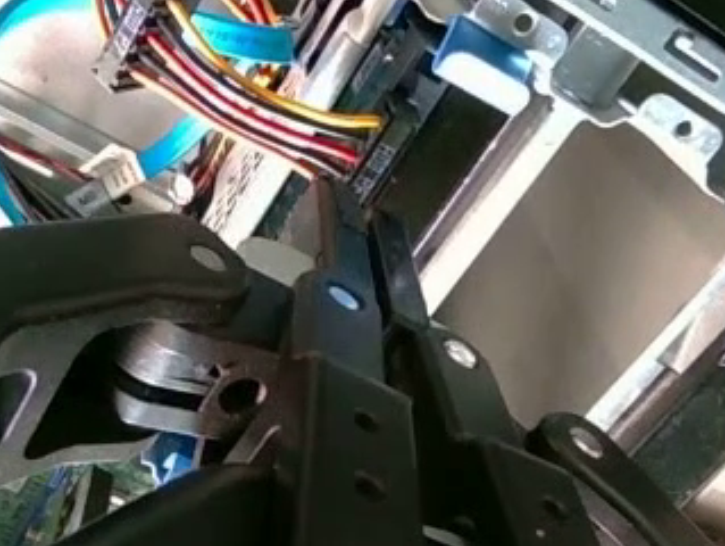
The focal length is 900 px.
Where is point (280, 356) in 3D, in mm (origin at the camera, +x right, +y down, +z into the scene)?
(-10, 10, 110)

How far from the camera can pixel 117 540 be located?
0.072m

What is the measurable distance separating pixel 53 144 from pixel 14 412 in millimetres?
241

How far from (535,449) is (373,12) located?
0.093 meters

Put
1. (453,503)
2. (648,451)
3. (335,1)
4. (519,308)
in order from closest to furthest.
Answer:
1. (453,503)
2. (648,451)
3. (335,1)
4. (519,308)

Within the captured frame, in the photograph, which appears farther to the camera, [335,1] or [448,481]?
[335,1]

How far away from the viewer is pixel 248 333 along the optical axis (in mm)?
114

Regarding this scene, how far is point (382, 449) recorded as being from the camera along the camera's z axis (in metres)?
0.090

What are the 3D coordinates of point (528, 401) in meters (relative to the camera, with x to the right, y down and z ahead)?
(0.045, 0.035, 0.249)

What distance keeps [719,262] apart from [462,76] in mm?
67

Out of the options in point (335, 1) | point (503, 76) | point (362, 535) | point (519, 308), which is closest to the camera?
point (362, 535)

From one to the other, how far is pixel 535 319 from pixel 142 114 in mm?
155

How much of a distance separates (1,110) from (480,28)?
8.36 inches

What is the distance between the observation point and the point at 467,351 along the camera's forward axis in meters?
0.129

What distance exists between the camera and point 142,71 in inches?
6.23

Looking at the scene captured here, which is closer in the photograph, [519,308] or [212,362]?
[212,362]

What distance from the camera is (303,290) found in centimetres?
12.3

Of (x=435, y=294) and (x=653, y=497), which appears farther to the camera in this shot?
(x=435, y=294)

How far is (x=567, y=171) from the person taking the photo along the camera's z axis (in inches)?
11.34

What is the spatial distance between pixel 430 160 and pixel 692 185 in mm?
81

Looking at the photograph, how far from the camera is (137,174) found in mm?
268

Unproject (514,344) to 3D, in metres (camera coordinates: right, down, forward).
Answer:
(0.044, 0.021, 0.268)

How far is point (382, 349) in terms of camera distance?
129 millimetres
